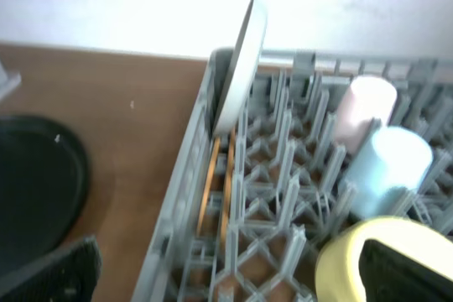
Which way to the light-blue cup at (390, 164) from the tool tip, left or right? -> Right
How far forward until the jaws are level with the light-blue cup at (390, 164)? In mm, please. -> 154 millimetres
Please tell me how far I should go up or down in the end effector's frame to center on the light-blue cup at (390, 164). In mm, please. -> Down by 46 millimetres
